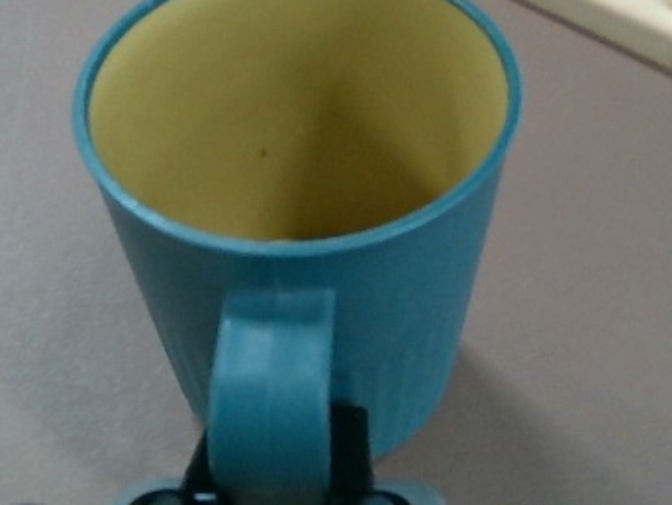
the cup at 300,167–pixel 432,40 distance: 5.2 cm
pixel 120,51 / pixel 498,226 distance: 14.9 cm
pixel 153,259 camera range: 12.4 cm
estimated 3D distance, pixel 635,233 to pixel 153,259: 18.1 cm
